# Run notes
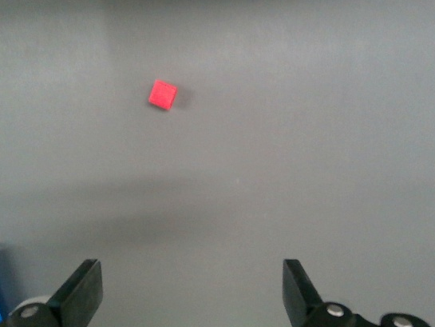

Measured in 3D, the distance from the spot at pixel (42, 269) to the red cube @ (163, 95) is 42.0 cm.
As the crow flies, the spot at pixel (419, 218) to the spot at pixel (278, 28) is 44.6 cm.
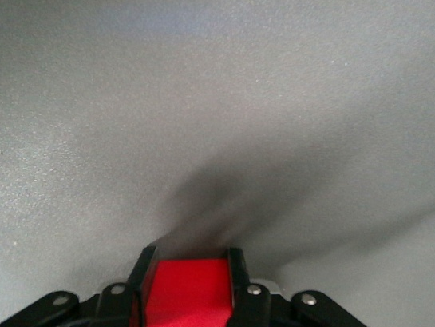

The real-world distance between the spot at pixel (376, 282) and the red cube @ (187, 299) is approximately 9.5 cm.
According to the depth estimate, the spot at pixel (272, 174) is 13.9 cm from the camera.
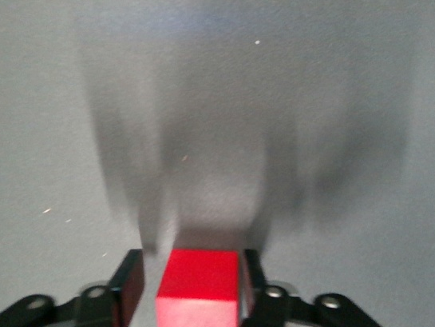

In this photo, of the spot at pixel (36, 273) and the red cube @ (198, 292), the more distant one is the spot at pixel (36, 273).
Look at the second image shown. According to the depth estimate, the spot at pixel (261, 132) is 13.4 cm from the camera.
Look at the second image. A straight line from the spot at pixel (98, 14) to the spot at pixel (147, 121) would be 4.7 cm long.
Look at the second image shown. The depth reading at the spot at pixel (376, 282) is 15.3 cm.
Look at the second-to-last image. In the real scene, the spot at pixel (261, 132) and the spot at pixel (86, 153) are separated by 7.8 cm, point to point.
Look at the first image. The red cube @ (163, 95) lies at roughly 49.8 cm from the camera.
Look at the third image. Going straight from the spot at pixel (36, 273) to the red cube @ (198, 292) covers 9.9 cm.
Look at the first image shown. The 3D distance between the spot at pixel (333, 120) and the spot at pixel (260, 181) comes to 16.8 cm.
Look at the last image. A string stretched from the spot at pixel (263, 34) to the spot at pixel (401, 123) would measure 7.1 cm.
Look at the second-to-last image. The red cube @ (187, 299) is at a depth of 12.0 cm.
